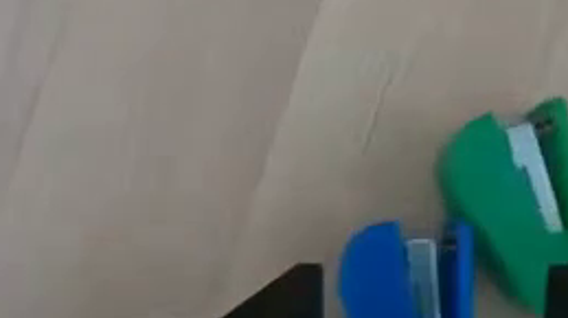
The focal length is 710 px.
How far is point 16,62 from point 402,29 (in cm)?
7.6

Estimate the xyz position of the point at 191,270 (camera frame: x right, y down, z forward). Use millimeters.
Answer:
(-17, 22, 140)

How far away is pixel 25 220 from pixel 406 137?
0.248 ft

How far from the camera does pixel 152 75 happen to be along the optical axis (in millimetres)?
144

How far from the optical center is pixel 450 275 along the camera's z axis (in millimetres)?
126

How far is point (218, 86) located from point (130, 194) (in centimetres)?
2.7

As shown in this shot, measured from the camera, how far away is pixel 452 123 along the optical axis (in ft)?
0.46

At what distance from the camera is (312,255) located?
139mm

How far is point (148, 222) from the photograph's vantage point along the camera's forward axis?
141 millimetres

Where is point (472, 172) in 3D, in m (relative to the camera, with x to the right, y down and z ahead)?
(0.034, 0.002, 0.123)

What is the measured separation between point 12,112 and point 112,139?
0.02 metres

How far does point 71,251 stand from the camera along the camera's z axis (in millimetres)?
141

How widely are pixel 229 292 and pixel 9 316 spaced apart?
0.136ft

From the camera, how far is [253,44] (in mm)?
143

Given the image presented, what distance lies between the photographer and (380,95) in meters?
0.14

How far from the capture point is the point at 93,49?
14.5 centimetres

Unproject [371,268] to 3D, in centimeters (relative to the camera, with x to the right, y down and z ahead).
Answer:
(1.6, 1.9, 12.4)
